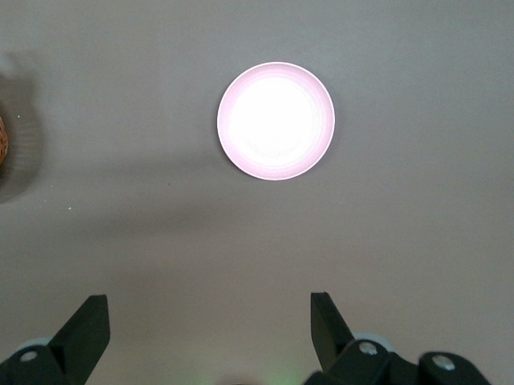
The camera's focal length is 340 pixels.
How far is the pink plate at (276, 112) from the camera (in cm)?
56.5
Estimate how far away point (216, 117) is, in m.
0.59
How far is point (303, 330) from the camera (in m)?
0.66
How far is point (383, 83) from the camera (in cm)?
58.0
